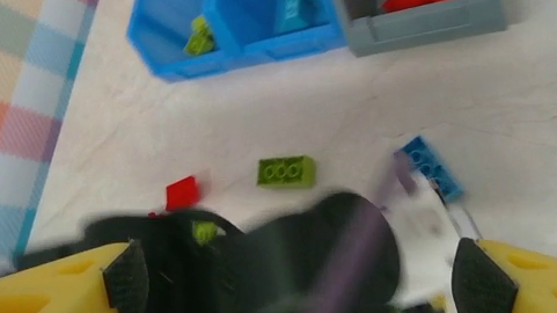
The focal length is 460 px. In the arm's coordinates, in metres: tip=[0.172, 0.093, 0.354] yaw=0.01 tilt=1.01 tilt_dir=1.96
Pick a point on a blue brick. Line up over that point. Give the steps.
Blue brick: pixel (424, 158)
Going straight down, the gripper lands at: (522, 296)
Offset right in the image ~ -0.056 m
Offset up in the image ~ 0.120 m
Image right, in the arm's axes = (cos(yaw), sin(yaw)) = (cos(0.01), sin(0.01)) = (1.000, 0.010)
Image up, in the arm's axes = (-sin(yaw), cos(yaw)) = (-0.010, 1.000)
Move = offset right * image right + offset up * image up = -0.056 * (1.000, 0.010) + 0.120 * (-0.010, 1.000) = (-0.057, 0.119) m
New position = tip + move = (0.172, 0.093) + (-0.057, 0.119) = (0.115, 0.212) m
Distance to move = sqrt((-0.057)**2 + 0.119**2) = 0.132 m
Lined up before moving (within 0.02 m)? 0.132 >= 0.02, so no
